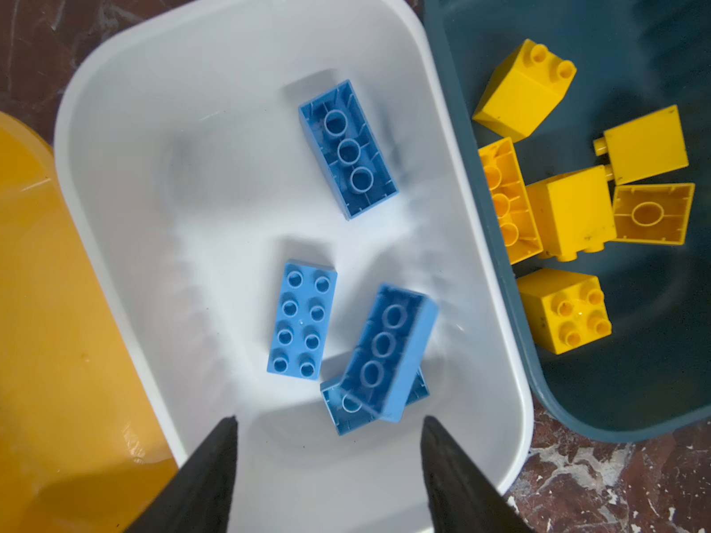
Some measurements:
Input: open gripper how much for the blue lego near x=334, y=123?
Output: Approx. 3.3 cm.
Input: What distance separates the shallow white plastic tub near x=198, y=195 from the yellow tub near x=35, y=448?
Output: Approx. 19.8 cm.
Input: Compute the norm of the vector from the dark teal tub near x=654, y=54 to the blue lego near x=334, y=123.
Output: Approx. 19.5 cm.
